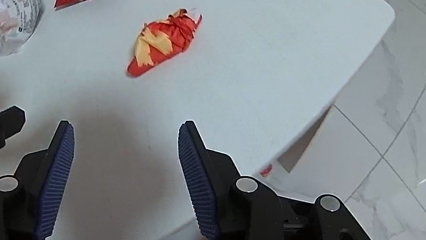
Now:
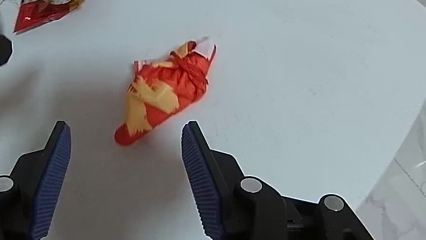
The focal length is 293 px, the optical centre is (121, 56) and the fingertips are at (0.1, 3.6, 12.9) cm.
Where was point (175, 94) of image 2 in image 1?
[170, 40]
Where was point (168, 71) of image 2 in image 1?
[166, 25]
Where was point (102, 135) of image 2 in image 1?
[117, 76]
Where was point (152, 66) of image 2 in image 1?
[155, 23]
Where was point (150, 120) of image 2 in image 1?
[152, 57]
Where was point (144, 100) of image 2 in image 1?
[149, 42]
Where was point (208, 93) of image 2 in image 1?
[194, 45]
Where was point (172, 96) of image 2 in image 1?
[168, 42]
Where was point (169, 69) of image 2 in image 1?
[166, 25]
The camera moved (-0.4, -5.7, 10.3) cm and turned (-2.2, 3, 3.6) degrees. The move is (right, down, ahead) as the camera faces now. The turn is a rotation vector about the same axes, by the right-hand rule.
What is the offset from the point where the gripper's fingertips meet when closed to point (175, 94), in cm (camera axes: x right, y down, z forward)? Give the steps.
Same point in image 1: (170, 40)
Lens distortion: small
Corrected for the turn = (170, 40) rotated by (2.2, -3, -3.6) degrees = (153, 26)
Parallax in y = 26 - 94 = -68 px
Pixels from centre = 26 - 56 = -30 px
Depth = (focal length · move down - pixels from centre · move ahead) / parallax = (293 · (-5.7) - (-30) · 10.3) / (-68) = (-1670.1 - (-309)) / (-68) = -1361.1 / (-68) = 20.0 cm
Right of the camera = (x - centre x) · depth / focal length = (175 - 121) · 20.0 / 293 = 3.7 cm
Down from the camera = (y - centre y) · depth / focal length = (94 - 56) · 20.0 / 293 = 2.6 cm
From the fingertips = (right, down, depth) - fingertips = (3.7, 2.6, 20.0) - (0.1, 3.6, 12.9) = (3.6, -1.0, 7.1) cm
Would the fingertips close on that exact spot? no
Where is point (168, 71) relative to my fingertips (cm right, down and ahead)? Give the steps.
Same point in image 1: (166, 25)
Lens distortion: small
Corrected for the turn = (166, 25) rotated by (2.2, -3, -3.6) degrees = (148, 12)
Parallax in y = 12 - 71 = -59 px
Pixels from centre = 12 - 56 = -44 px
Depth = (focal length · move down - pixels from centre · move ahead) / parallax = (293 · (-5.7) - (-44) · 10.3) / (-59) = (-1670.1 - (-453.2)) / (-59) = -1216.9 / (-59) = 20.6 cm
Right of the camera = (x - centre x) · depth / focal length = (168 - 121) · 20.6 / 293 = 3.3 cm
Down from the camera = (y - centre y) · depth / focal length = (71 - 56) · 20.6 / 293 = 1.1 cm
From the fingertips = (right, down, depth) - fingertips = (3.3, 1.1, 20.6) - (0.1, 3.6, 12.9) = (3.2, -2.5, 7.7) cm
Would the fingertips close on that exact spot? no
